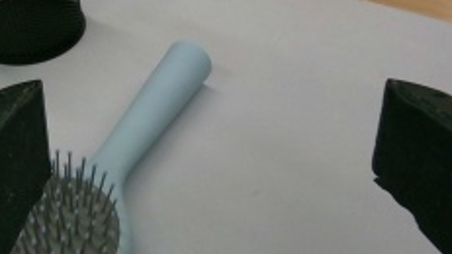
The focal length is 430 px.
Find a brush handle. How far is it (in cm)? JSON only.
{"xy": [180, 73], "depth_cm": 25.9}
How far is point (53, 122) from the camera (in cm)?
25.4
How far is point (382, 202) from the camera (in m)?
0.218
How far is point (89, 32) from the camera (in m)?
0.320
